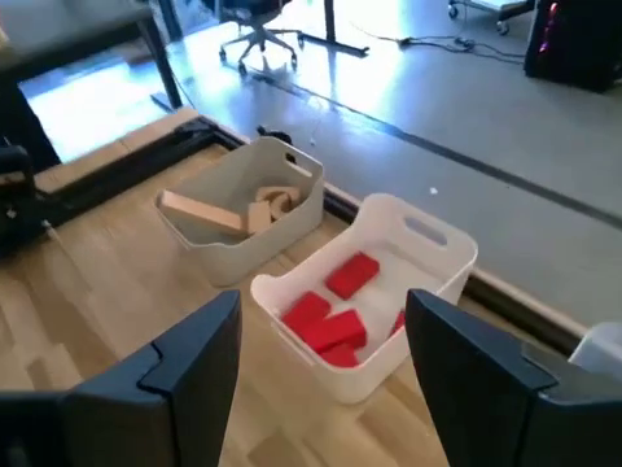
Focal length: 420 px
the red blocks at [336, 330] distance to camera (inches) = 16.7
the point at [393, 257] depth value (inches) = 20.6
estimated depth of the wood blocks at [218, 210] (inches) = 22.2
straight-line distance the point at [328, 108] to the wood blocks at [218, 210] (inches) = 94.4
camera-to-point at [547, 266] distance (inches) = 65.8
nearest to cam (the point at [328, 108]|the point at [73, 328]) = point at [73, 328]
